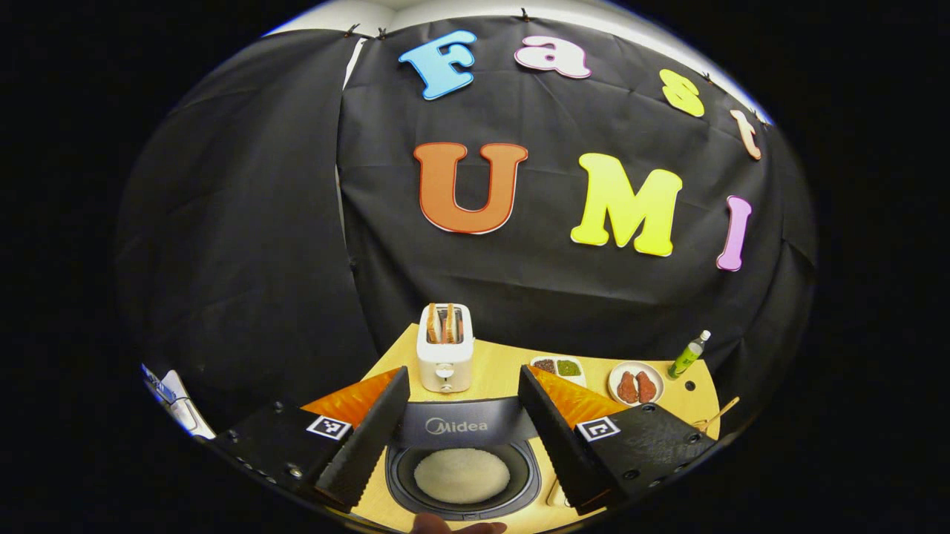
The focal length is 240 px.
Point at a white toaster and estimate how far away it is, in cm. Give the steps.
Location: (445, 348)
Edge pixels: (416, 348), (473, 348)
Apparent span = 473 - 416 = 57 px
Real span ~ 11.0 cm
Depth = focal length * real span / apparent span = 240 * 11.0 / 57 = 46.3 cm
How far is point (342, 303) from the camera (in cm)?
76.1
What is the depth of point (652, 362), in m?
0.539
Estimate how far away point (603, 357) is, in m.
0.712
